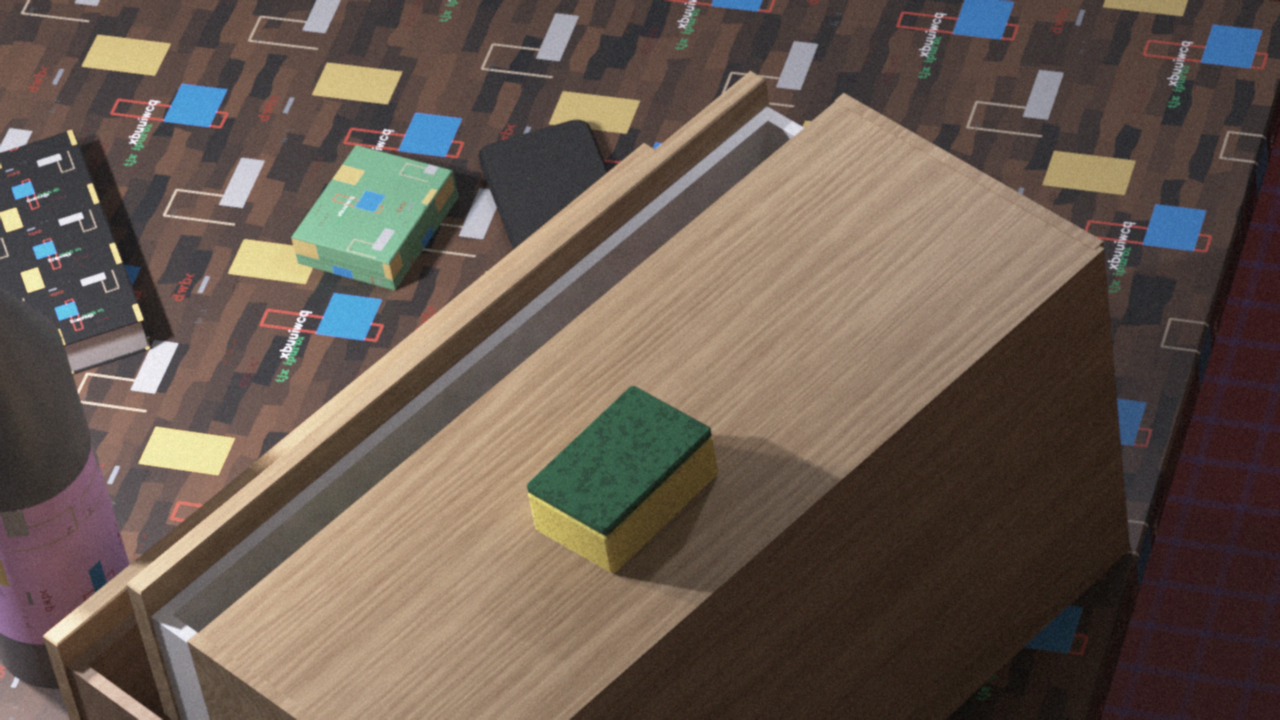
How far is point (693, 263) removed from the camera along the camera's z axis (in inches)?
113.26

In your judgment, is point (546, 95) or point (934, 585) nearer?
point (934, 585)

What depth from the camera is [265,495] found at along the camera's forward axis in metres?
2.816

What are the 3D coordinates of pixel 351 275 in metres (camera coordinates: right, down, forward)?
(-0.177, -0.052, 3.249)

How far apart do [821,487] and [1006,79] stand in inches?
24.07

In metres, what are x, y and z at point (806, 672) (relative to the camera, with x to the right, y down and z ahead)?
(0.089, 0.167, 2.821)

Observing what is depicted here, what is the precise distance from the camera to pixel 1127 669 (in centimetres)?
407.9

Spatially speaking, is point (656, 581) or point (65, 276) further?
point (65, 276)

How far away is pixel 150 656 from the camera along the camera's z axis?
2822 millimetres

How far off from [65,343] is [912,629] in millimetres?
613

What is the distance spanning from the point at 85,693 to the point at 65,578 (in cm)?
8.1

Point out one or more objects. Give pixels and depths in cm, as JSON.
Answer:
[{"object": "box", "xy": [375, 217], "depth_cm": 325.0}]

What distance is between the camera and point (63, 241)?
10.721 feet

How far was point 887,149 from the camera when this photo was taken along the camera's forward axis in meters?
2.918

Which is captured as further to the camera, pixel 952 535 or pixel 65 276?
pixel 65 276

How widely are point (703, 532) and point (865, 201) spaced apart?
24.8 cm

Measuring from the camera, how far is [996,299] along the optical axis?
2.830 m

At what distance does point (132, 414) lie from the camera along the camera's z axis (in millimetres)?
3196
